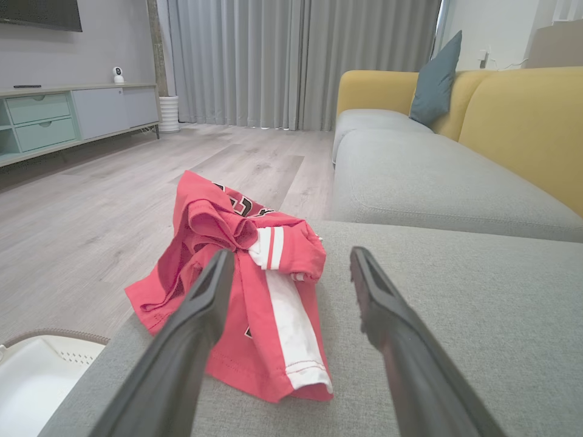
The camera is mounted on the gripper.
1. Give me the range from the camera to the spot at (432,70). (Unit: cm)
approximately 183.4 centimeters
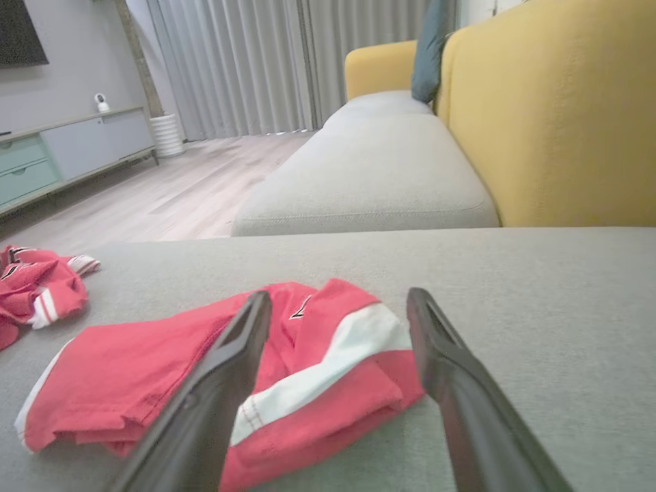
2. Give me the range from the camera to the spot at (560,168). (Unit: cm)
approximately 51.4 centimeters
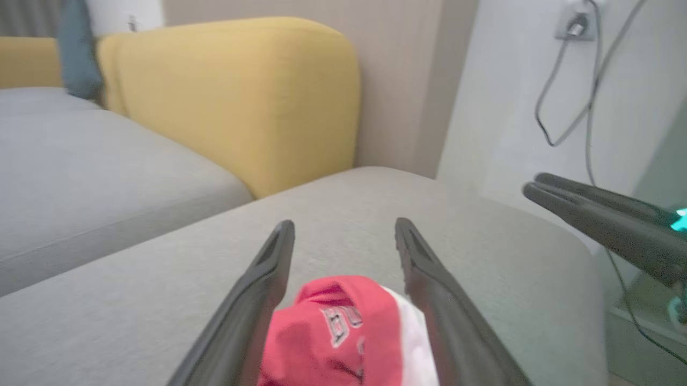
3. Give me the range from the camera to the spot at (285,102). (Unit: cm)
approximately 55.0 centimeters
